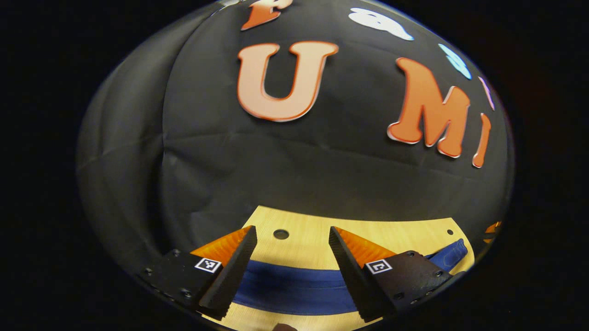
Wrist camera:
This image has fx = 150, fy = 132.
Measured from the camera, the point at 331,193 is 50.6 centimetres away.
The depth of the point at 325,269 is 34.6 centimetres.
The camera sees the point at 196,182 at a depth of 52.5 centimetres.
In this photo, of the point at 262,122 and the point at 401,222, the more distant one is the point at 401,222.
